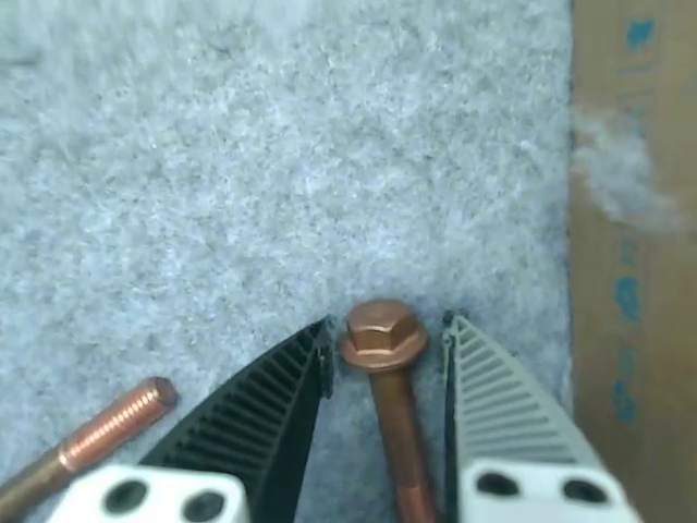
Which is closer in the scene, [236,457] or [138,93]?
[236,457]

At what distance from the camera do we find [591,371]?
11.4 centimetres

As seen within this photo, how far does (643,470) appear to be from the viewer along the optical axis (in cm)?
9.6

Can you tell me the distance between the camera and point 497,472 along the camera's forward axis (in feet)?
0.245

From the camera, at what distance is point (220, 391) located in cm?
9.9

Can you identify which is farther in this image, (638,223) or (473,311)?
(473,311)

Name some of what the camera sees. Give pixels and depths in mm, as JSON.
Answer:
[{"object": "copper bolt", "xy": [394, 420], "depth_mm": 120}]

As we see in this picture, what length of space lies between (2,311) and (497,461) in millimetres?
118

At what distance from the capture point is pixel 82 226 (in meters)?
0.116

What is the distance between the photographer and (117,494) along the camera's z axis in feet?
0.239

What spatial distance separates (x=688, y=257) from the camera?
0.249 feet

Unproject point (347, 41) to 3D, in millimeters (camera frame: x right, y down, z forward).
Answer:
(0, -48, 108)

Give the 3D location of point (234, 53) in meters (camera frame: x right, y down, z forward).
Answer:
(-0.025, -0.045, 0.108)

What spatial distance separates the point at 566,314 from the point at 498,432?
0.050m

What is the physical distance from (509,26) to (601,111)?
28mm

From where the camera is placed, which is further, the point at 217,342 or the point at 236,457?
the point at 217,342

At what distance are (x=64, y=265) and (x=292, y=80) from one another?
0.070m

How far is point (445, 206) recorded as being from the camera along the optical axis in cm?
11.6
